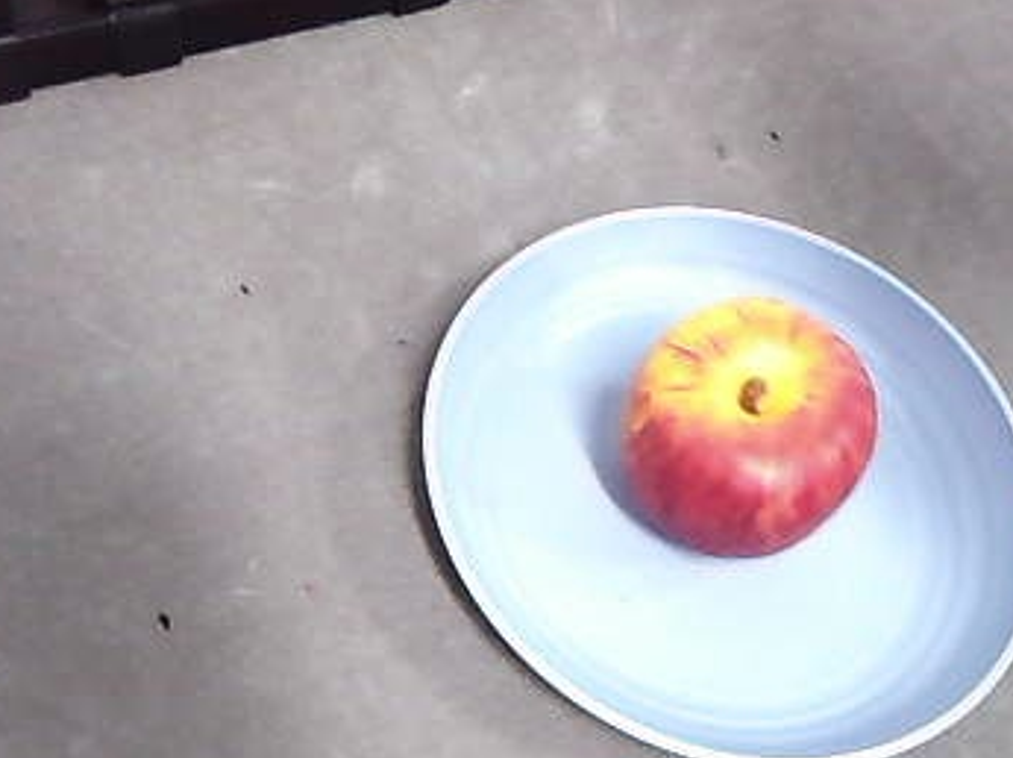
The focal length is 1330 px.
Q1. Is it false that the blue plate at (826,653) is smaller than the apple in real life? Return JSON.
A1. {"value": "yes"}

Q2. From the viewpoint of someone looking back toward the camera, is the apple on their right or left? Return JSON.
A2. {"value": "left"}

